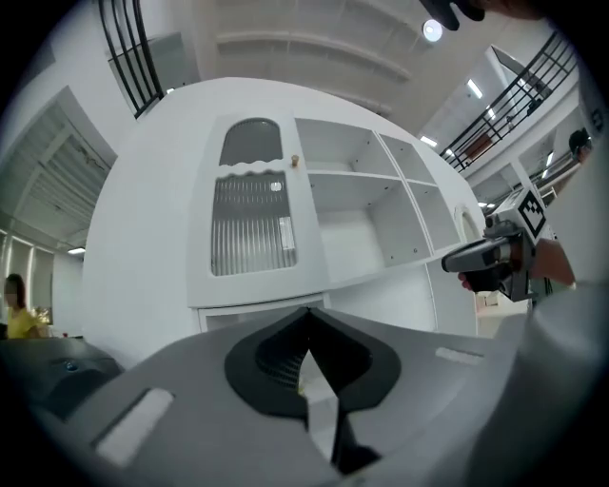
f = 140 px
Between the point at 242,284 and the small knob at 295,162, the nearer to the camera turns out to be the point at 242,284.
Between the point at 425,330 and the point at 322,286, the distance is 768 millimeters.
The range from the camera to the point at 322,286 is 286 millimeters.
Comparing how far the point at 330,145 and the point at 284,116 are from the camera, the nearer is the point at 284,116.
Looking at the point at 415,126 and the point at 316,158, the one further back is the point at 415,126.
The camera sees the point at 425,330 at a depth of 560 millimeters.
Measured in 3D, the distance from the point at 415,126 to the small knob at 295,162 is 5090 millimeters.
